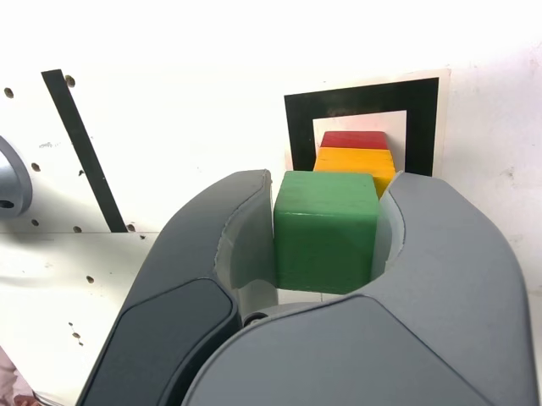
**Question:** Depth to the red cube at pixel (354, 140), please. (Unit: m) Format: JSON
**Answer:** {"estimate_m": 0.208}

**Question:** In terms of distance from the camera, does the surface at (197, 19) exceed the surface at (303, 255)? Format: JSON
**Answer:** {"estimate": true}

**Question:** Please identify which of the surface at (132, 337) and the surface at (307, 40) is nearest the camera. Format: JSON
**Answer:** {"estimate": "surface at (132, 337)"}

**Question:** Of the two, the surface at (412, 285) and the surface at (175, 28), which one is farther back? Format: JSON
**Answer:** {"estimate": "surface at (175, 28)"}

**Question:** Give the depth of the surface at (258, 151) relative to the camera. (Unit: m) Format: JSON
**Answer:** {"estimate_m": 0.250}

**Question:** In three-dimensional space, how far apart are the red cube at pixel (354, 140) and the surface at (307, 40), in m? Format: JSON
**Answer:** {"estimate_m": 0.070}

